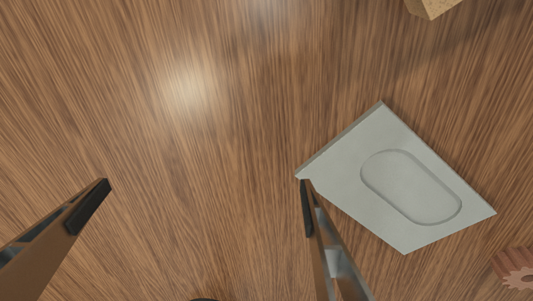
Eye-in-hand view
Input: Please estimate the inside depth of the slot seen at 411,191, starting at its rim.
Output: approximately 0.3 cm
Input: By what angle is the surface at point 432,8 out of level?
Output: approximately 0 degrees
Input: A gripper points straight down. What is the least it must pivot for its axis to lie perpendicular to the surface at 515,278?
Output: approximately 0 degrees
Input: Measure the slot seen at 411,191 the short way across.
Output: approximately 4.7 cm
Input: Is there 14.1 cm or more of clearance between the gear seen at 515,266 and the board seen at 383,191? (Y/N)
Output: N
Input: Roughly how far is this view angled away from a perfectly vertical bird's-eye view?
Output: approximately 35 degrees
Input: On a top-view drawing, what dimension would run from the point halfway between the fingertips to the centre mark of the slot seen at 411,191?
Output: approximately 16.9 cm
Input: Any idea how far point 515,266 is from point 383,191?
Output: approximately 16.3 cm
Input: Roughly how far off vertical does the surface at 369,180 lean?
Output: approximately 90 degrees
